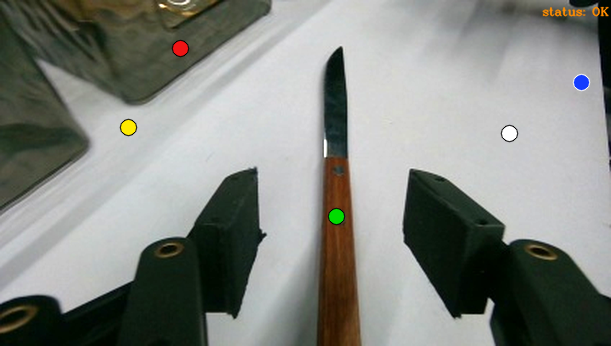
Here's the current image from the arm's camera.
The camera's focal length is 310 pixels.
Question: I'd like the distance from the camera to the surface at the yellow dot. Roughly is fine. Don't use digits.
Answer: Seventeen centimetres

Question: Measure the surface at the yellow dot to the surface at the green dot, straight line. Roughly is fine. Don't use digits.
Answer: Thirteen centimetres

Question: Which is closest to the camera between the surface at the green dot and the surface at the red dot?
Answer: The surface at the green dot

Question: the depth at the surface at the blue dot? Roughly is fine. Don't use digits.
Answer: Twenty-four centimetres

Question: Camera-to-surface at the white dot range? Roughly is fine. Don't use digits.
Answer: Twenty centimetres

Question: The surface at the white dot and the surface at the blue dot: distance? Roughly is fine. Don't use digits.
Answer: Ten centimetres

